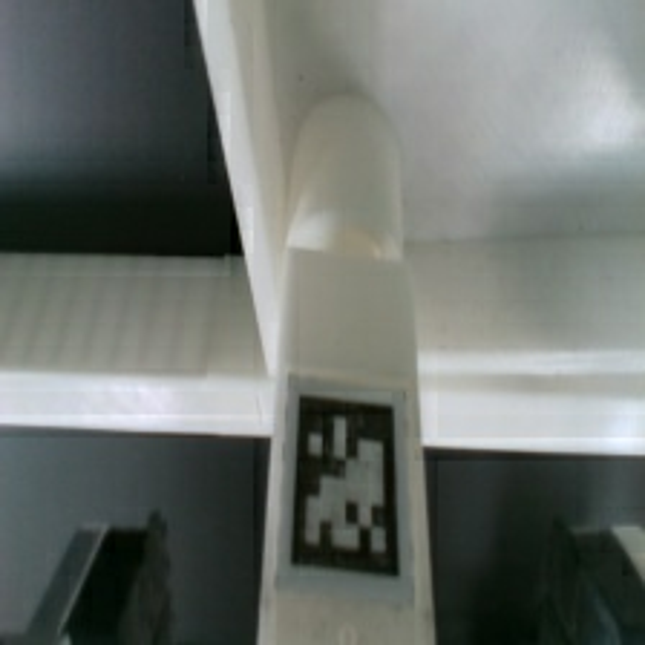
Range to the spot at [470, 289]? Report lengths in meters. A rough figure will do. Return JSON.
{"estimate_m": 0.15}
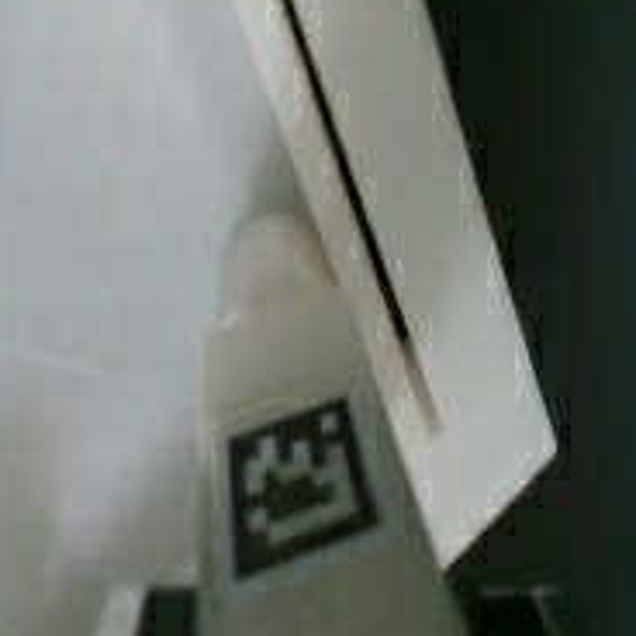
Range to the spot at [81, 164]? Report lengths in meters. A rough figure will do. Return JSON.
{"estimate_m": 0.13}
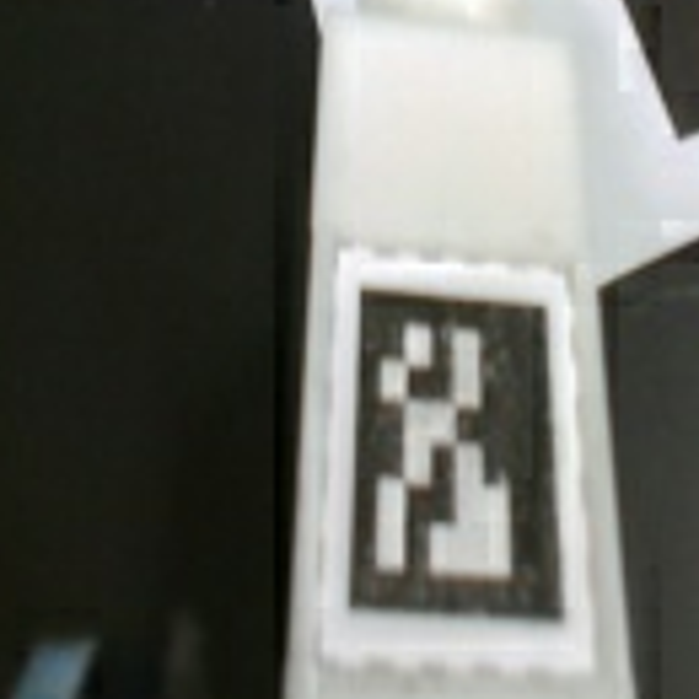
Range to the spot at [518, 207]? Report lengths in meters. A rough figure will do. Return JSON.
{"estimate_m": 0.08}
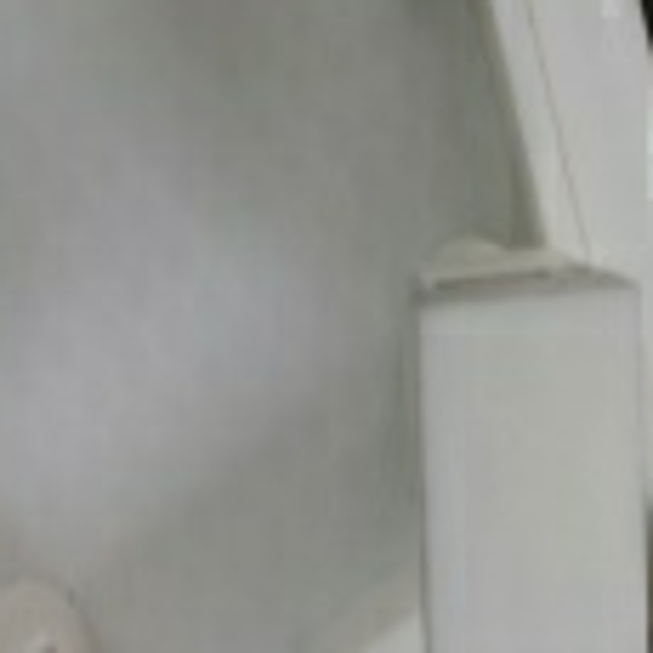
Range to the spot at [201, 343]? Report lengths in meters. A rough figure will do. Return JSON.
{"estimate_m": 0.21}
